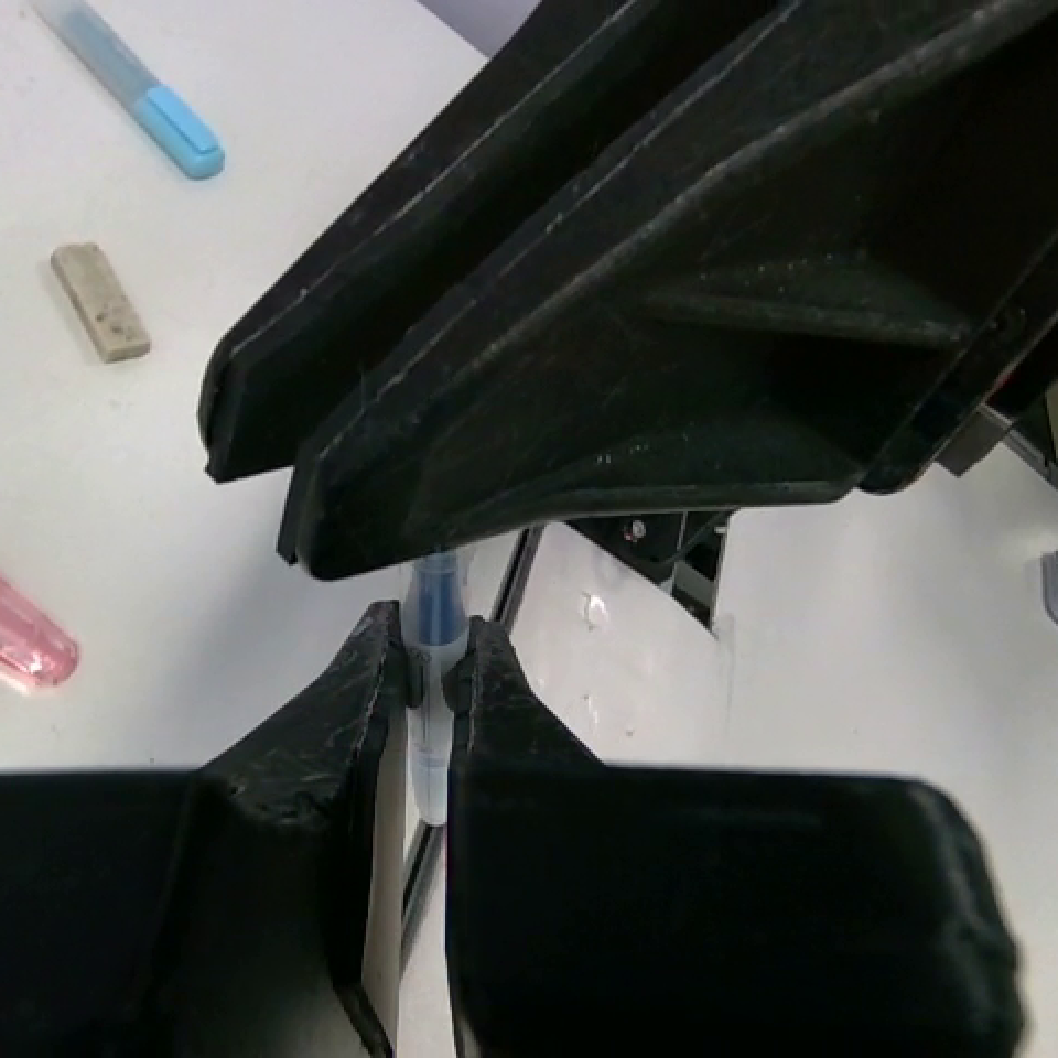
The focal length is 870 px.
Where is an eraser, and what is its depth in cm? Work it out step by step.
Location: (89, 281)
Opposite edges: (71, 246), (130, 359)
Size in the image = √((130 − 71)² + (359 − 246)²) = 127 px
True size ≈ 5.7 cm
Depth = focal length × true size / size in the image = 870 × 5.7 / 127 = 39.0 cm
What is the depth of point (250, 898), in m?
0.046
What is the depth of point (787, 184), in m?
0.079
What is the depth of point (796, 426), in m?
0.112
